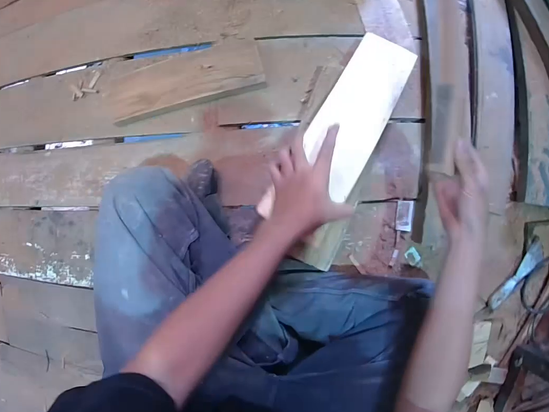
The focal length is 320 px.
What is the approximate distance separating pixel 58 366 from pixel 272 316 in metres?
0.610

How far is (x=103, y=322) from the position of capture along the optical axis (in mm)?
371

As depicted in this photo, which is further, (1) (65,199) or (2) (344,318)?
(1) (65,199)

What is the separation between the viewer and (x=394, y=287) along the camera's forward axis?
0.495 meters

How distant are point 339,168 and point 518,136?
1.626 feet

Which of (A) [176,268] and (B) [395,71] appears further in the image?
(B) [395,71]

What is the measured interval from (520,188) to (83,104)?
100.2 centimetres

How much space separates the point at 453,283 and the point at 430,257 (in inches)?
10.68

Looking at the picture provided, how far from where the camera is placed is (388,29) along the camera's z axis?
600mm

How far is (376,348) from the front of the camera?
1.424 feet

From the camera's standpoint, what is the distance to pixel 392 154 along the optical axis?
23.61 inches

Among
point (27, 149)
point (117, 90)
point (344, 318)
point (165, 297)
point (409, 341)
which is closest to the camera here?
point (165, 297)

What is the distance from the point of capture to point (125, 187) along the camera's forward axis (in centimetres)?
36.8

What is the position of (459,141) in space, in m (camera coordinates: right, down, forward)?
(0.235, -0.074, 0.351)

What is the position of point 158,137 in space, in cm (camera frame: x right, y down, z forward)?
(-24.0, -14.3, 63.1)

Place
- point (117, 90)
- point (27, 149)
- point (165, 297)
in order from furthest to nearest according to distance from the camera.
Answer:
1. point (27, 149)
2. point (117, 90)
3. point (165, 297)

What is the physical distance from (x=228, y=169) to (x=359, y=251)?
11.79 inches

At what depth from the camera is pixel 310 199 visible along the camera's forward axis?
40.9 centimetres

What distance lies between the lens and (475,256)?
343 mm

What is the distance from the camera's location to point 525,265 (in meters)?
0.567

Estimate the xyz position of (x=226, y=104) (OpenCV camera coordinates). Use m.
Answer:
(-0.093, -0.201, 0.609)

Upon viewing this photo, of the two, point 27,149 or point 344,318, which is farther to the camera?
point 27,149

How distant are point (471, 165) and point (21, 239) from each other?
936 mm
